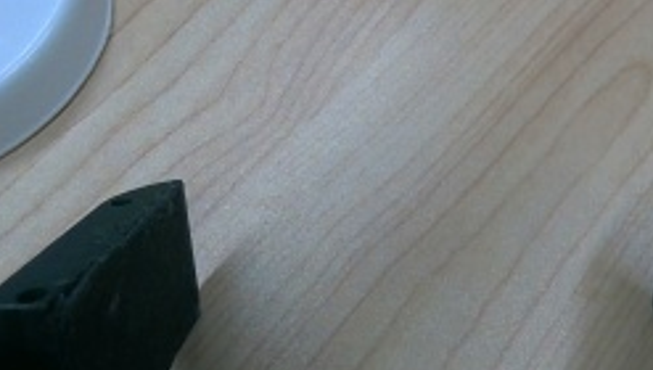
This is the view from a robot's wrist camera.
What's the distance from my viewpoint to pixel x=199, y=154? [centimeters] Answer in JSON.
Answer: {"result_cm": 11.6}
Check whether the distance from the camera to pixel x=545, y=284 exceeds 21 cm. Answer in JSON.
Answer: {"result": false}
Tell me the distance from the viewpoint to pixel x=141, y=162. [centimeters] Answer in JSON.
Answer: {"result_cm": 11.6}
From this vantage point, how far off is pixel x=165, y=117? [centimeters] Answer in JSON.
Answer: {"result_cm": 12.1}
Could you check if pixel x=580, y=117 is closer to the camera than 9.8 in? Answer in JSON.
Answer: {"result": true}
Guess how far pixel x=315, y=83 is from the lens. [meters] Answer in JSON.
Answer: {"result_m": 0.122}
